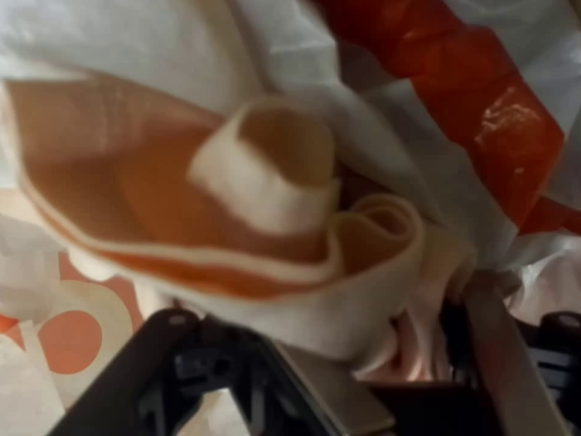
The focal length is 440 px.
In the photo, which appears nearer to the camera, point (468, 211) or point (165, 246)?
point (165, 246)

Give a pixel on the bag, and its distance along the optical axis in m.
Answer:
[472,115], 0.111 m

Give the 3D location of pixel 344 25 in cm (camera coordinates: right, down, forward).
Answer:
(1.3, -4.8, 11.3)

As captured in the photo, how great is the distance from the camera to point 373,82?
0.11 meters

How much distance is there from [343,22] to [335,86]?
2.2 centimetres

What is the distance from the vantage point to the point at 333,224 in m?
0.10

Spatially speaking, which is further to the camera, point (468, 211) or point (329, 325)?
point (468, 211)

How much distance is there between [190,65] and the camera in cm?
9.4

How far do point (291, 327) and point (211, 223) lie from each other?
28mm

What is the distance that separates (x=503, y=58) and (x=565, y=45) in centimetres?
1.3

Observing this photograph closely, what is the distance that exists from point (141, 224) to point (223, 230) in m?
0.02

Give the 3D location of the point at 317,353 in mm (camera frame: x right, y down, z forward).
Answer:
(6, 29, 94)

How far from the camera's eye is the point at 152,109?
0.10m

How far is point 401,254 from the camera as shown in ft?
0.33

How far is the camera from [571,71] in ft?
0.36

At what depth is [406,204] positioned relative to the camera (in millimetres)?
108

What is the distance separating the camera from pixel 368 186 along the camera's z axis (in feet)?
0.37
